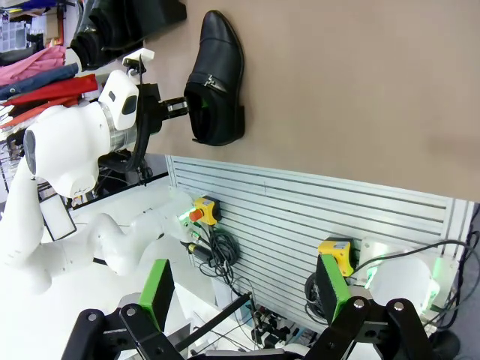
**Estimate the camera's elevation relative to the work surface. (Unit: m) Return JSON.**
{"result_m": 0.404}

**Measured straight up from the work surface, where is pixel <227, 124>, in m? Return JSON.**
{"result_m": 0.059}

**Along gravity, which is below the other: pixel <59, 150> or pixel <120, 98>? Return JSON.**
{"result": "pixel <120, 98>"}

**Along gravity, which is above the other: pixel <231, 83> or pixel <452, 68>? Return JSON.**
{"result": "pixel <231, 83>"}

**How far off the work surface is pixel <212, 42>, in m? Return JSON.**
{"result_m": 0.043}

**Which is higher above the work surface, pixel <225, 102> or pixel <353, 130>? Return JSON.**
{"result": "pixel <225, 102>"}

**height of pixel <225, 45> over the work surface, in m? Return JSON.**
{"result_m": 0.033}

